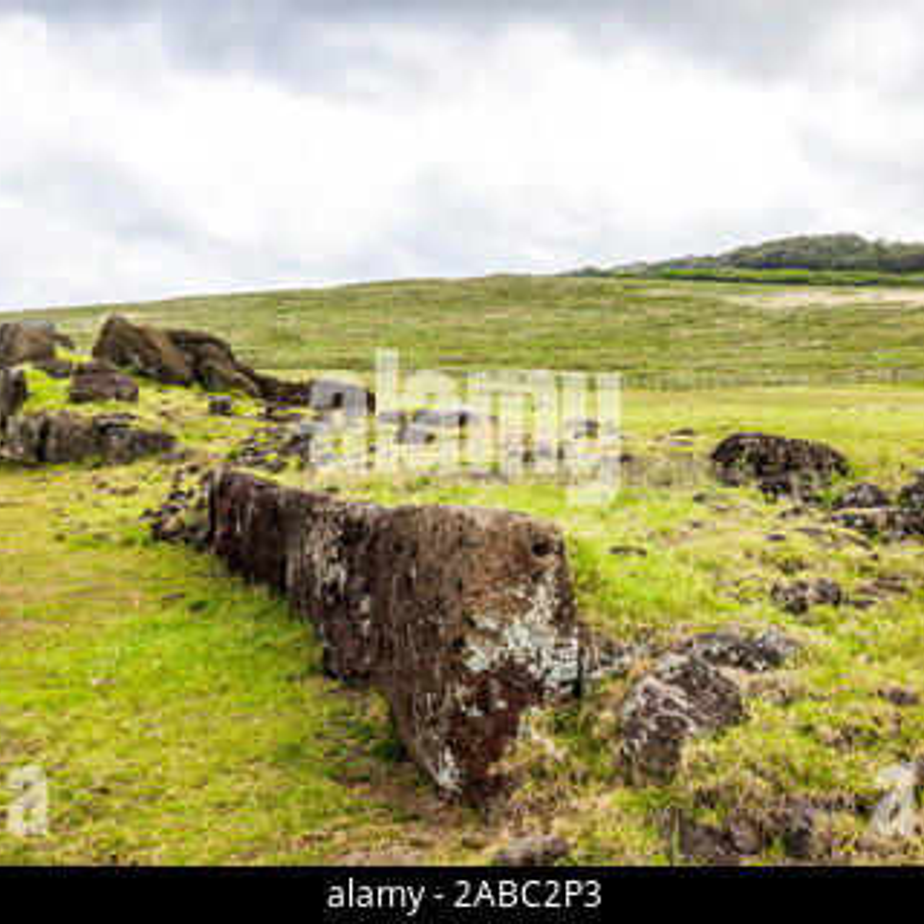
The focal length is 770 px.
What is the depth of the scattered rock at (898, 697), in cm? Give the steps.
Edge pixels: (878, 690), (917, 702)
Physical size ≈ 39.6 cm
Apparent size = √((917 − 878)² + (702 − 690)²) = 41 px
Depth = focal length × physical size / apparent size = 770 × 39.6 / 41 = 743.7 cm
